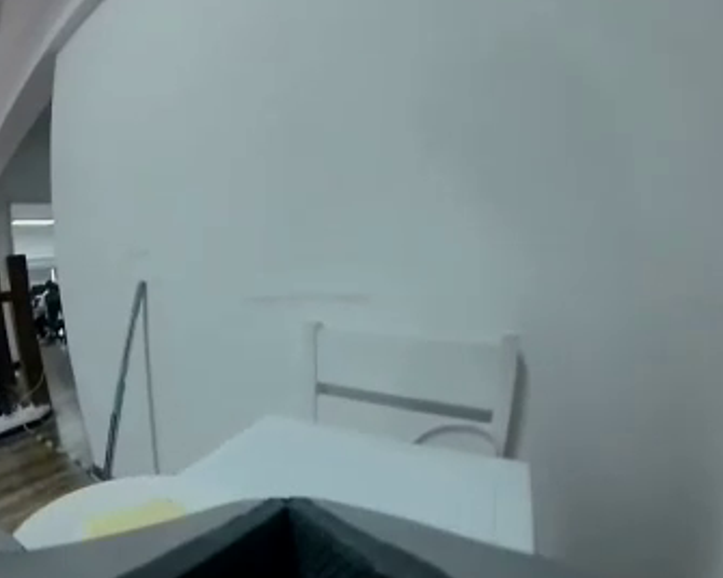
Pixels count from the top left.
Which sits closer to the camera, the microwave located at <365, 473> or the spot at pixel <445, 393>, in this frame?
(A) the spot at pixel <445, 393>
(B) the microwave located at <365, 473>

B

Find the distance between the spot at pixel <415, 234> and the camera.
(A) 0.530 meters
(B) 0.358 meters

A

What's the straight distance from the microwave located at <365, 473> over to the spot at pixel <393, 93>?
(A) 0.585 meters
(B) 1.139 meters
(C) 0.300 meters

A

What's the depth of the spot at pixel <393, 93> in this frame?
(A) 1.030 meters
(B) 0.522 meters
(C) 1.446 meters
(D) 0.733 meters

B

